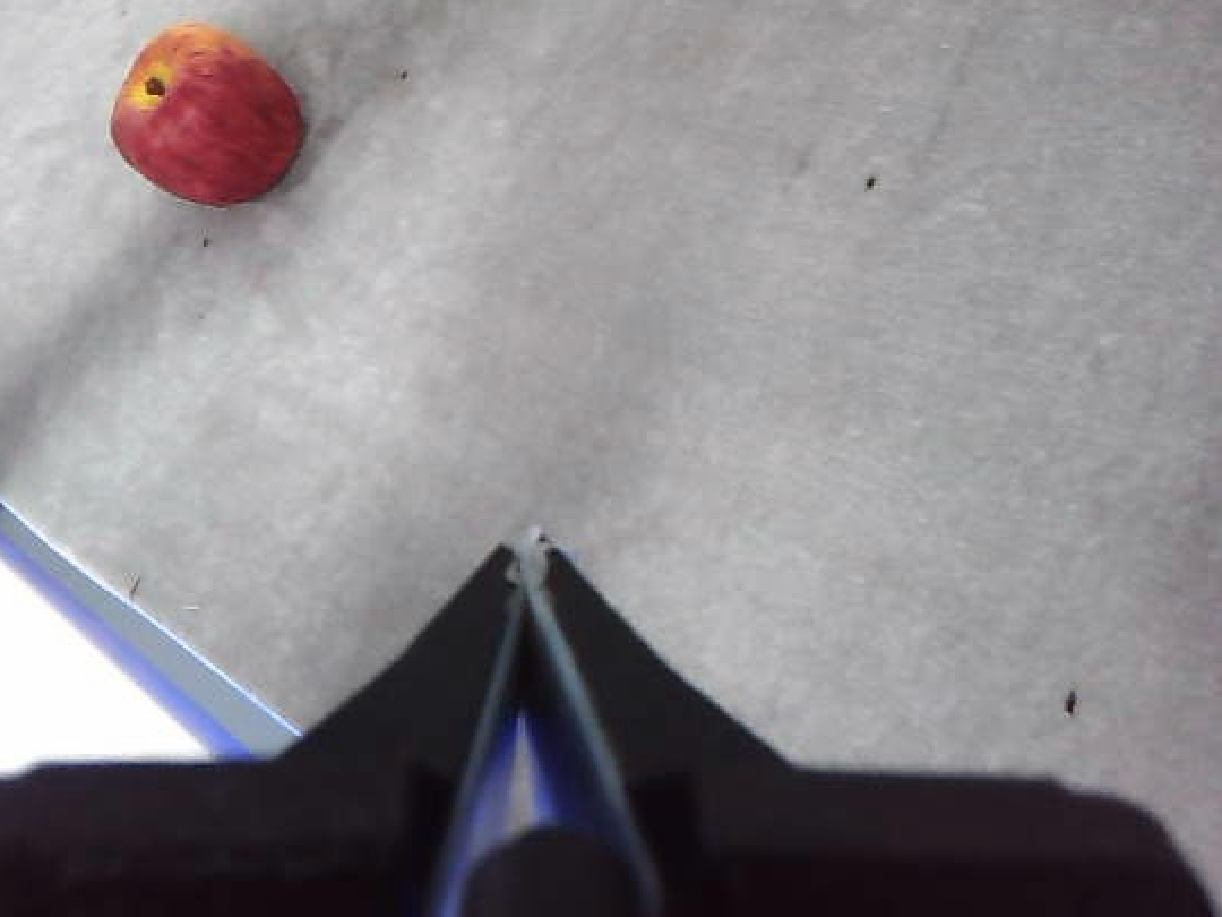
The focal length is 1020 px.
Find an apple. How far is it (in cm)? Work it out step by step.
Position in the image: (207, 123)
Edge pixels: (163, 186), (254, 50)
Size in pixels = sqrt((254 - 163)^2 + (186 - 50)^2) = 164 px
Real size: about 6.9 cm
Distance = focal length * real size / size in pixels = 1020 * 6.9 / 164 = 42.9 cm
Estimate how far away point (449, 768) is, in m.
0.076
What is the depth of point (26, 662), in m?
0.449
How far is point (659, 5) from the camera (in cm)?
39.9
